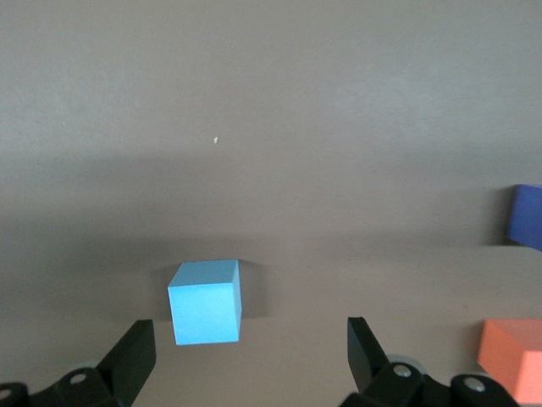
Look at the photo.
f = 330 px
(1) Cropping steadily from the right border, which object starts losing pixels first: the sky-blue block at (204, 290) or the blue block at (526, 220)?
Solution: the blue block
(2) Sweeping a vertical line from the image's left edge toward its right, would it reach the blue block at (526, 220) before the sky-blue block at (204, 290)?
Solution: no
(3) If you crop this photo from the top edge downward, is the sky-blue block at (204, 290) the last of the two to be cut away, compared with the blue block at (526, 220)?
Solution: yes
